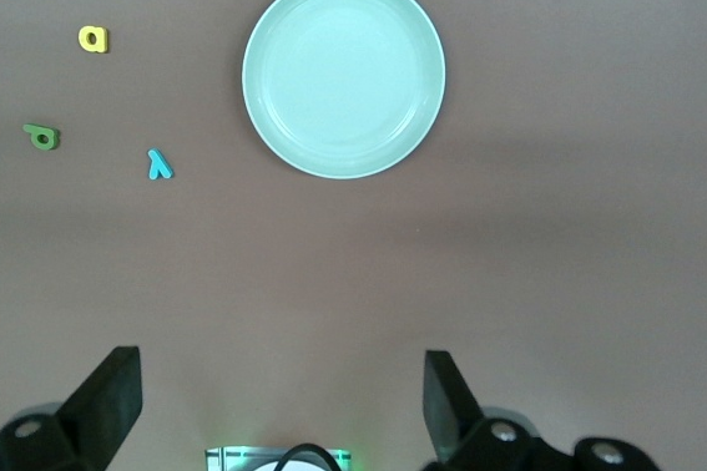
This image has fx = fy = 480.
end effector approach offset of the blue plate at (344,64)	342 mm
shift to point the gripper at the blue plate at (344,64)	right: 40 mm, up: 143 mm
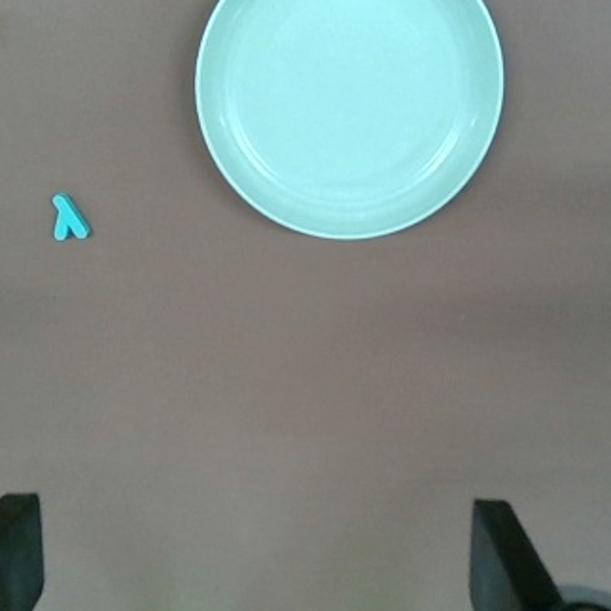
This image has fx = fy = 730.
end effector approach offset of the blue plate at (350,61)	341 mm
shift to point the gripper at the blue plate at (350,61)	right: 40 mm, up: 146 mm
